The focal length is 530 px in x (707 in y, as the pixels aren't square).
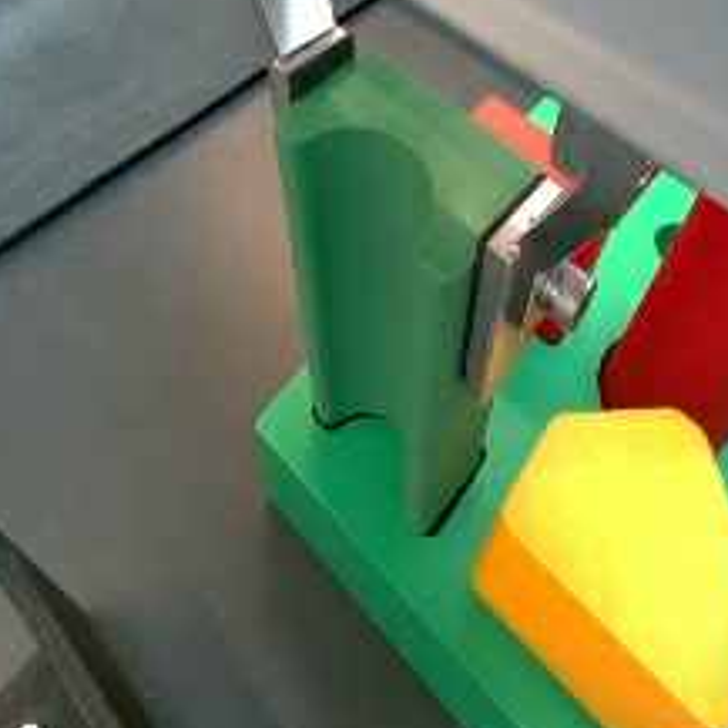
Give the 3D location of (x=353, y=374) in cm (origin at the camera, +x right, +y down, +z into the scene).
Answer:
(-0.4, 0.3, 18.9)

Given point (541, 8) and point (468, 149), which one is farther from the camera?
point (468, 149)

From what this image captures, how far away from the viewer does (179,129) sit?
0.355 m

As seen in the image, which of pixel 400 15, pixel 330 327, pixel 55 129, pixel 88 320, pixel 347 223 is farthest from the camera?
pixel 400 15

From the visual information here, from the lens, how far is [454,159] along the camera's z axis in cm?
12.4

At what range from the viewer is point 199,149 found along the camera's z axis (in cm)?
35.0

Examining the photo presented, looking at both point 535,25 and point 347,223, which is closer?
point 535,25

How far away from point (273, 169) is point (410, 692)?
250 mm

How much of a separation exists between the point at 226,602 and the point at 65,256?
7.32 inches

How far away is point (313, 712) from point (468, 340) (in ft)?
0.468

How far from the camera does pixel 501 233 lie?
0.111m

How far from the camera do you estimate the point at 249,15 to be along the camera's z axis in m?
0.379

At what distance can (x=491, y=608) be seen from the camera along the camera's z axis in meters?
0.176

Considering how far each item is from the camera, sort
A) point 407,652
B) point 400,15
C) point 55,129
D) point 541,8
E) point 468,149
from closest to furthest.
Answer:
point 541,8, point 468,149, point 407,652, point 55,129, point 400,15

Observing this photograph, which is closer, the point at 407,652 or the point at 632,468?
the point at 632,468

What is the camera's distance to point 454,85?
1.292 feet

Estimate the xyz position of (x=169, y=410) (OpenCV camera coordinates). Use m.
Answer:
(-0.097, 0.018, 0.264)

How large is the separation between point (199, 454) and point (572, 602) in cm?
18.1

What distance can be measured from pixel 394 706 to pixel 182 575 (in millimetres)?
99

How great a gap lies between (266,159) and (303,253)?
215 mm

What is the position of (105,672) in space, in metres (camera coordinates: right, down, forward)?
(-0.090, 0.081, 0.181)

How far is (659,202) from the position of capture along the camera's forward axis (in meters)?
0.271

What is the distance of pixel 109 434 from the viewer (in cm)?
25.6
